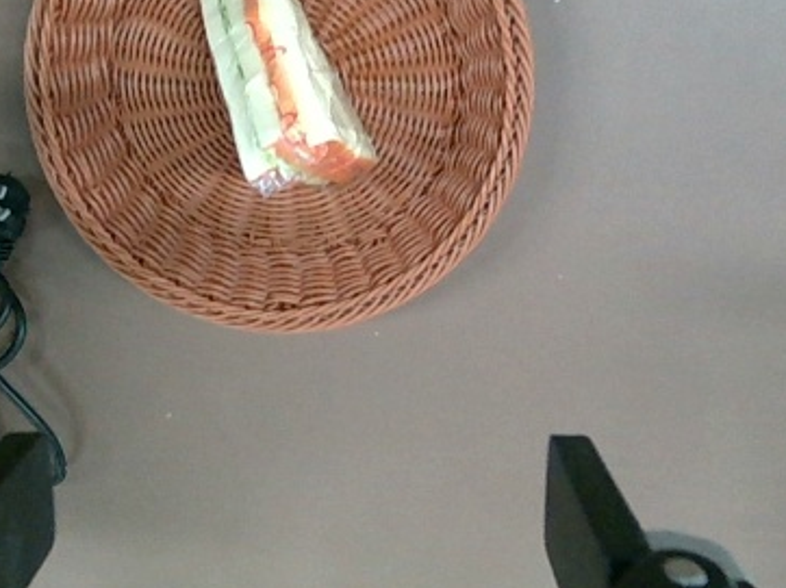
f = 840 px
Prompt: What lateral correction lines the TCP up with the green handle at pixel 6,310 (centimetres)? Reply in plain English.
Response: I don't see a green handle.

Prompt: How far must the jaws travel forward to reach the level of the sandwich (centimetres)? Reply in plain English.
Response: I'd say 28.2 cm.

